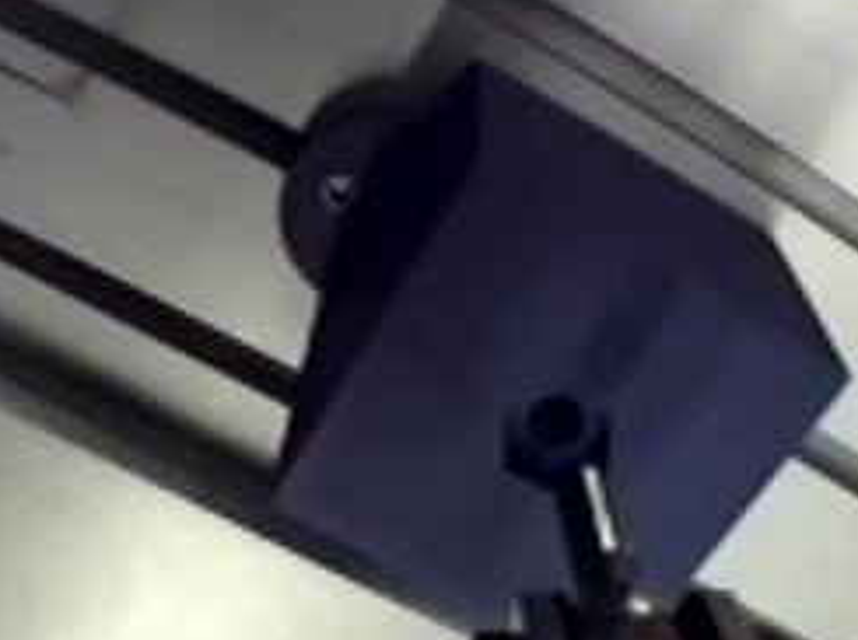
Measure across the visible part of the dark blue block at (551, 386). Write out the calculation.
Real span: about 8.9 cm
Edges: (334, 256), (746, 502)
Apparent span = sqrt((746 - 334)^2 + (502 - 256)^2) = 480 px
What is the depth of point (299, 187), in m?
0.267
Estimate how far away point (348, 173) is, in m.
0.266
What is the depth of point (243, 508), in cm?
31.5
